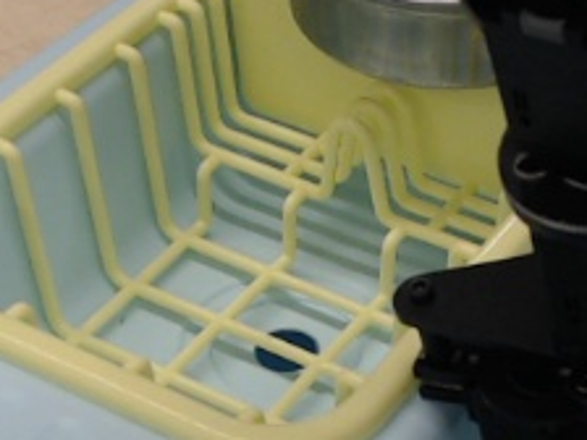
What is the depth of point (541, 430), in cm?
32.3
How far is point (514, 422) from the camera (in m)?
0.321
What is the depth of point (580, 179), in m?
0.267
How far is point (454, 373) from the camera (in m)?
0.334
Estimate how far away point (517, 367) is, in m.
0.322
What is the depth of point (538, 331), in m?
0.310
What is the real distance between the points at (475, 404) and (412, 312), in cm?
2.3
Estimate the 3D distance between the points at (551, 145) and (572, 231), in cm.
1.5
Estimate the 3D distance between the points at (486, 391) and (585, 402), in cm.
2.0
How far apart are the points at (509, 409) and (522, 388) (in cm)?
0.5
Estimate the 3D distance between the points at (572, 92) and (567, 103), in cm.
0.3
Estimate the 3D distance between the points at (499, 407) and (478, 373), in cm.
1.4
